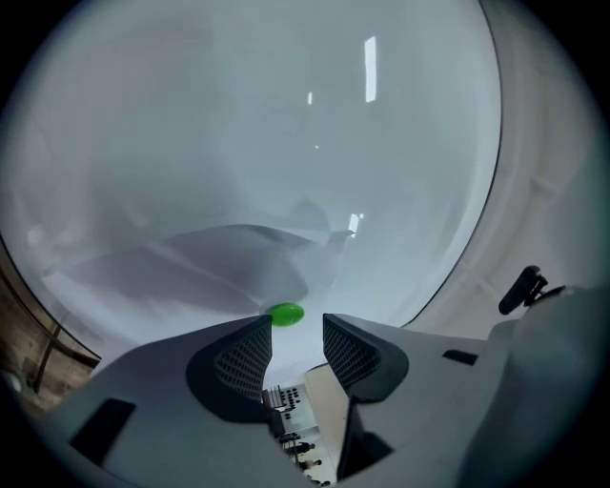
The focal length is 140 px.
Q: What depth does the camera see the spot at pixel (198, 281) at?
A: 7.1 centimetres.
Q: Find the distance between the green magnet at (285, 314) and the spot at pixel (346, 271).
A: 6.2 centimetres.
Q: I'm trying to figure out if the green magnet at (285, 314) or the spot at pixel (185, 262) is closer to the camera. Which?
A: The spot at pixel (185, 262).
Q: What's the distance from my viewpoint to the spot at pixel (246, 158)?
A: 4.9 centimetres.
